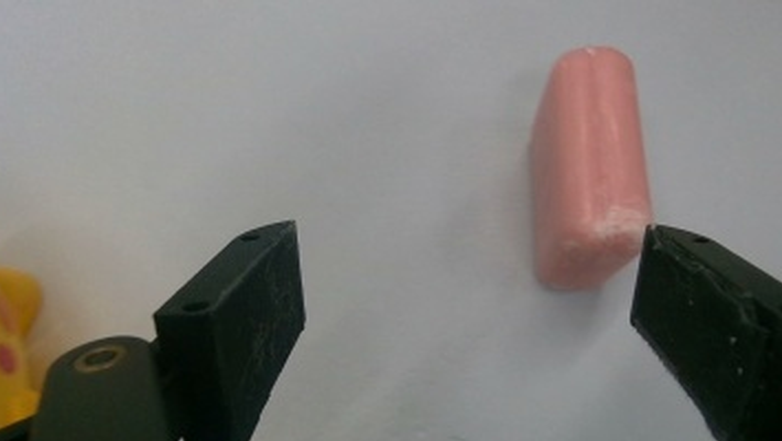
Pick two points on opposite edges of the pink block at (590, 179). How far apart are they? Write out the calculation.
Real size ≈ 8.5 cm
Edges: (585, 49), (595, 285)
Size in pixels = √((595 − 585)² + (285 − 49)²) = 236 px
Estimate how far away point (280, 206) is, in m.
0.21
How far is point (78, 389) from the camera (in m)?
0.06
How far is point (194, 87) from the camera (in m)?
0.23
